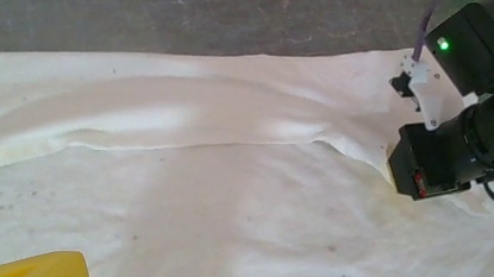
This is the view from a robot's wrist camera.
(1) If I wanted my jaws lined up with the cloth at (218,188), how far would I slide sideways?
Solution: 0.082 m left
(2) Is the gripper going to be short of the cloth at (218,188) even after moving 0.2 m in the direction it points? Reply YES or NO.
Solution: YES
